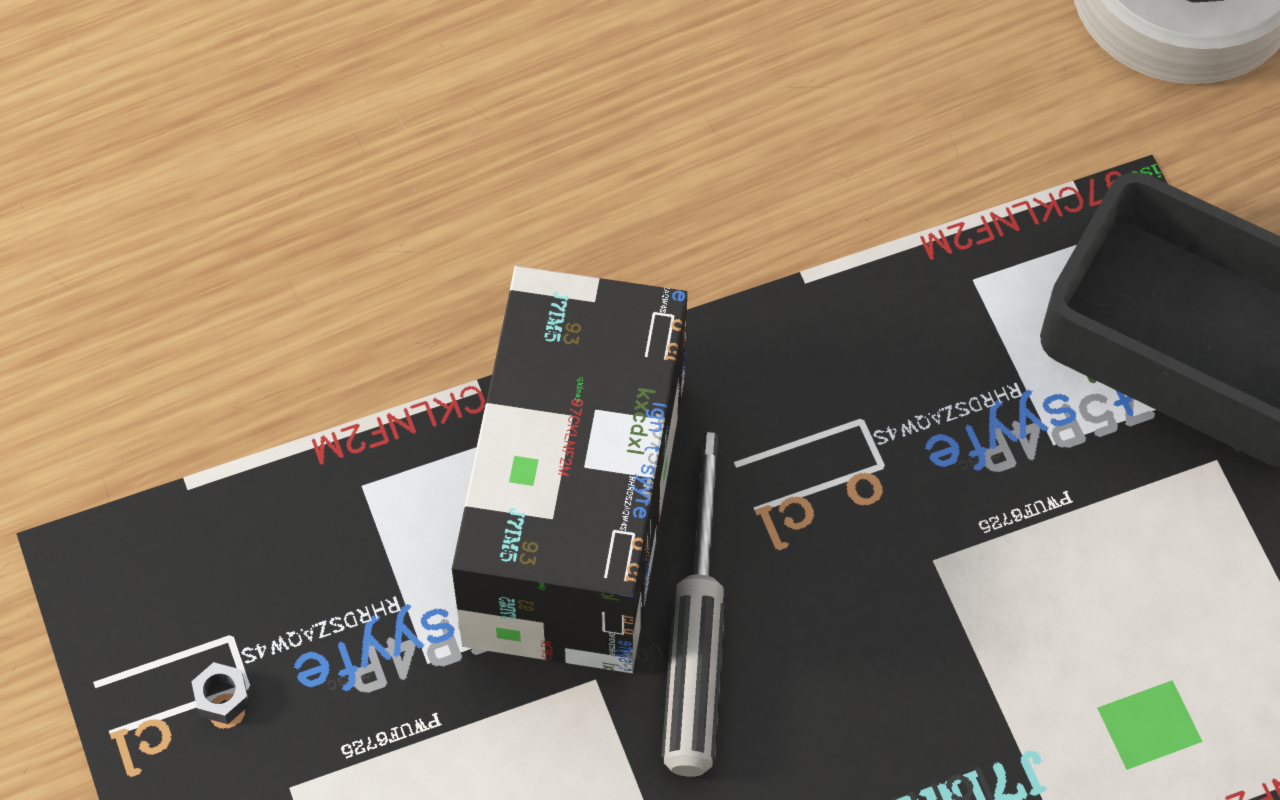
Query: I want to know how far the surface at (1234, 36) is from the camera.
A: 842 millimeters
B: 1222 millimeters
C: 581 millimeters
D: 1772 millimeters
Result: B: 1222 millimeters
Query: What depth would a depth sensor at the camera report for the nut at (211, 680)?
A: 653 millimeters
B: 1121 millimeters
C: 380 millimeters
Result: B: 1121 millimeters
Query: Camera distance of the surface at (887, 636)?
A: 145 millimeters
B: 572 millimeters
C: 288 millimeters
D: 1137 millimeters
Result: D: 1137 millimeters
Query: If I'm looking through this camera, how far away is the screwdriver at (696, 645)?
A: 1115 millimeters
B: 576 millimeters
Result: A: 1115 millimeters
